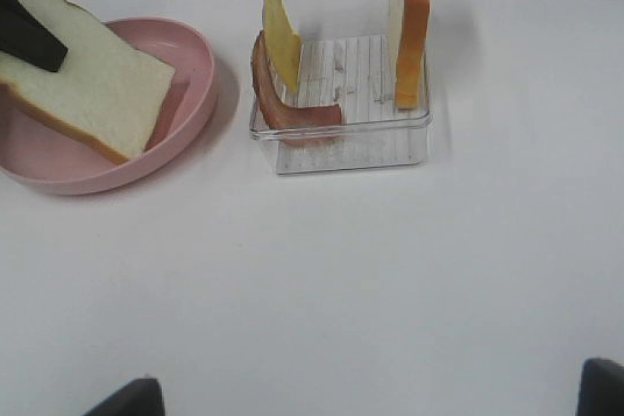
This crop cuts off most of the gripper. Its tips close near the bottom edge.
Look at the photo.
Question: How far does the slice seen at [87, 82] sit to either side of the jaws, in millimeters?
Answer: left by 204 mm

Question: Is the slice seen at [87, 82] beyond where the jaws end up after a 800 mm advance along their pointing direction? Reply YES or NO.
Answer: NO

